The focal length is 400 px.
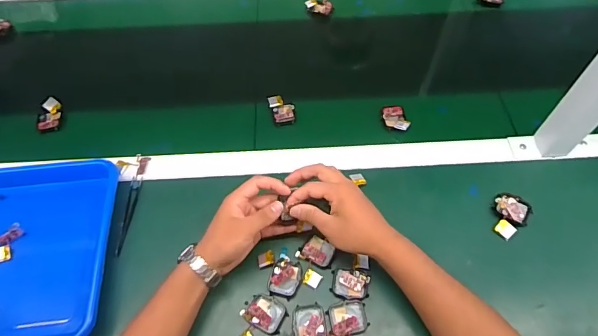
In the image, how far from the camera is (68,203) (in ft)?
1.839

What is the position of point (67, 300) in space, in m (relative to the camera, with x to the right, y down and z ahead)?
(-0.286, 0.164, 0.506)

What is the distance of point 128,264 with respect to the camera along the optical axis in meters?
0.543

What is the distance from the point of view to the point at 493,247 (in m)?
0.519

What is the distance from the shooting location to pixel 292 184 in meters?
0.512

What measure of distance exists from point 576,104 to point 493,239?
0.669 feet

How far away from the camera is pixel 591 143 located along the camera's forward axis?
59.2 cm

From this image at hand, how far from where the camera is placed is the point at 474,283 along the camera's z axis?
19.84 inches

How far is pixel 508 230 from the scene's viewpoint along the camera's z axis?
512mm

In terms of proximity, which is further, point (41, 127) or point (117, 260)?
point (41, 127)

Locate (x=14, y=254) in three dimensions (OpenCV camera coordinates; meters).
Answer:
(-0.369, 0.112, 0.535)

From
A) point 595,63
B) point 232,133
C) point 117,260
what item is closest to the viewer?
point 595,63

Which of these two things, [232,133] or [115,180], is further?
[232,133]

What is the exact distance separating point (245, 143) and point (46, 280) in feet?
1.033

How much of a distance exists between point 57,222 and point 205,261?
0.237 metres

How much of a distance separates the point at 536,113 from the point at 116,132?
650mm

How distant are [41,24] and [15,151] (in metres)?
0.711

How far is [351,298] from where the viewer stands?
1.603 ft

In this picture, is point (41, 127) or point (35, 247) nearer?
point (35, 247)

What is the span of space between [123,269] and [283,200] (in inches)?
9.29

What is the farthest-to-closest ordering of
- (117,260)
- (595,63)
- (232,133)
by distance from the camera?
(232,133)
(117,260)
(595,63)

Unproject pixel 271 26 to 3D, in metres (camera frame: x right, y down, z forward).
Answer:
(-0.052, -0.274, 0.767)

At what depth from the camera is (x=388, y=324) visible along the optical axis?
475 mm
